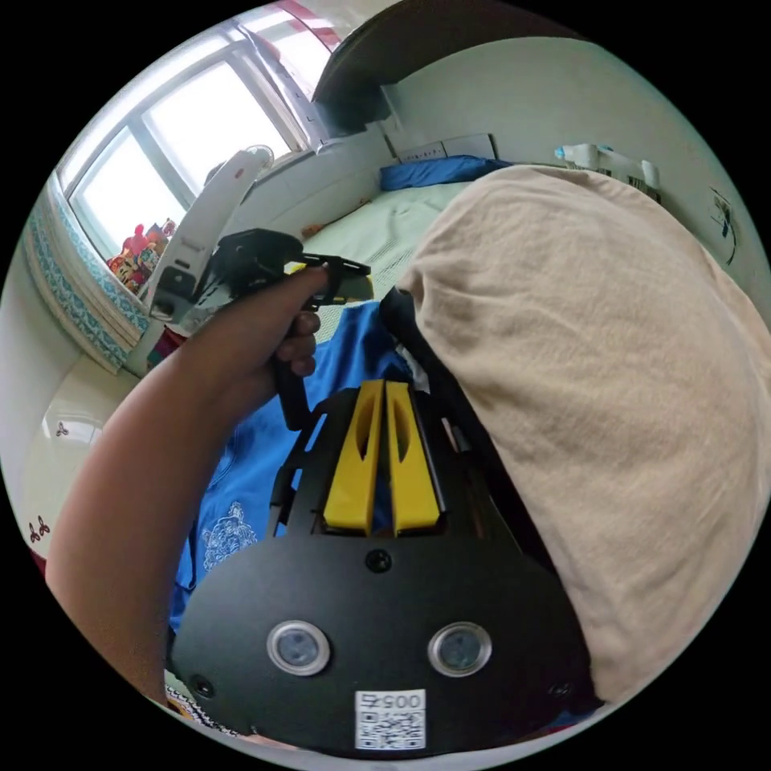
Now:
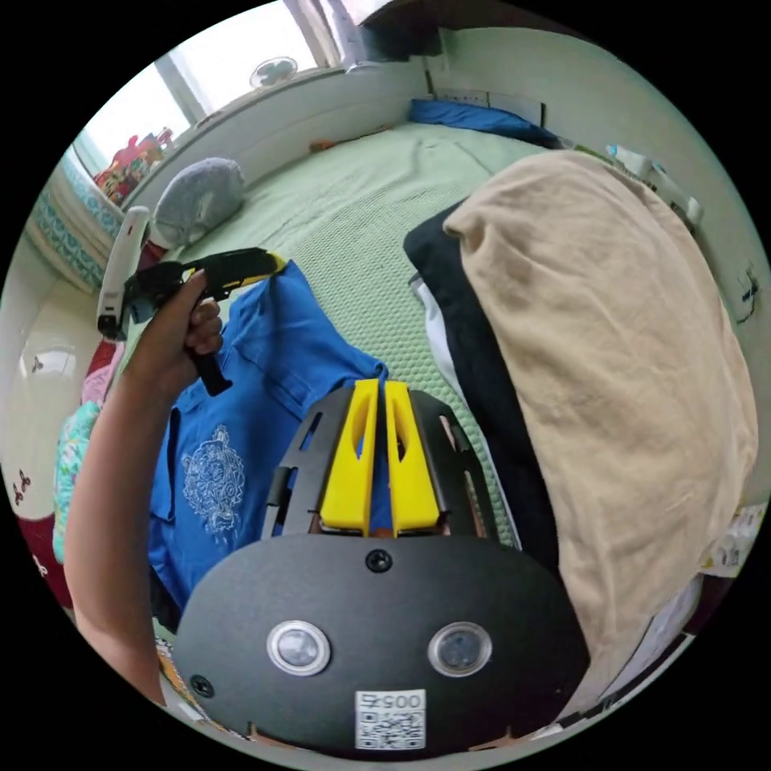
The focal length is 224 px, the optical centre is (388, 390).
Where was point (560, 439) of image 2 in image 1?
[541, 475]
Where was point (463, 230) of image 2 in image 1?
[407, 288]
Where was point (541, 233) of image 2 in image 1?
[477, 264]
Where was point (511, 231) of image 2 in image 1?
[445, 274]
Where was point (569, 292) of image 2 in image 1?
[514, 313]
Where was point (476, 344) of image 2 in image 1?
[452, 394]
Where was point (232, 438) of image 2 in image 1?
[246, 514]
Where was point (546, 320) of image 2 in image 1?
[496, 351]
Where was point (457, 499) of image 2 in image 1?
on the gripper
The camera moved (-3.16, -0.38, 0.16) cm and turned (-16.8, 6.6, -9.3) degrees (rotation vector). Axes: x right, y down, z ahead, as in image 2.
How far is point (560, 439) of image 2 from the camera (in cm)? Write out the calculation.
Same point in image 1: (541, 475)
Lens distortion: too large to triangulate
Depth by eye ≈ 7.8 cm
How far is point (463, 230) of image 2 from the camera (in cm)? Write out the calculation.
Same point in image 1: (407, 288)
Lens distortion: too large to triangulate
Depth by eye ≈ 10.4 cm
